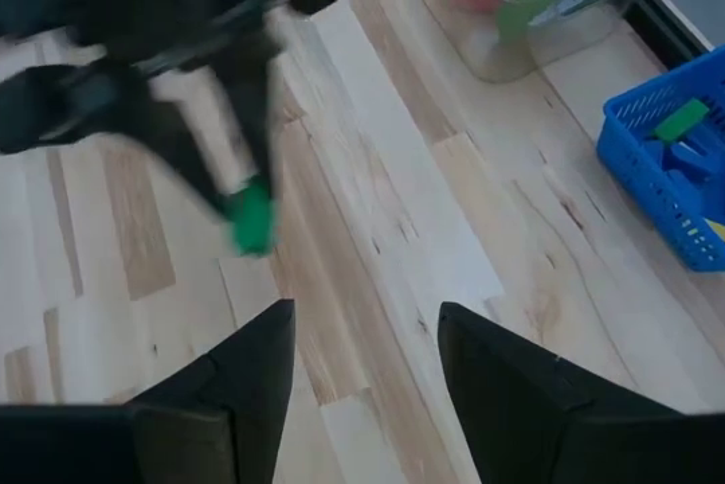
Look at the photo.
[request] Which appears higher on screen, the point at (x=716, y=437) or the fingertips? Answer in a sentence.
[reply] In the shot, the fingertips appear higher than the point at (x=716, y=437).
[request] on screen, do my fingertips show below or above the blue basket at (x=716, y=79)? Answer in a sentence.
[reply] In the picture, the fingertips are below the blue basket at (x=716, y=79).
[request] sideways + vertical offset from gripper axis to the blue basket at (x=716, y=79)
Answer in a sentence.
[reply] Relative to where the gripper currently aims, the blue basket at (x=716, y=79) lies 29.6 cm to the right and 5.6 cm up.
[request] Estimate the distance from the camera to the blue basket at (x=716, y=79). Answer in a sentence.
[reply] The blue basket at (x=716, y=79) sits 34.2 cm from the camera.
